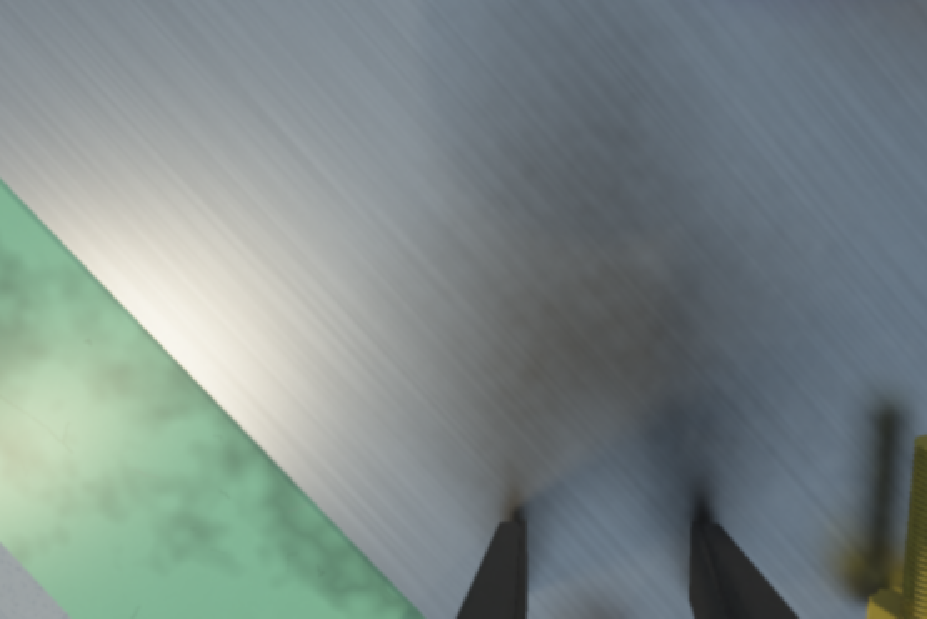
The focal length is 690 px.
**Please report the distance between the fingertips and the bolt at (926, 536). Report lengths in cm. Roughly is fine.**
5

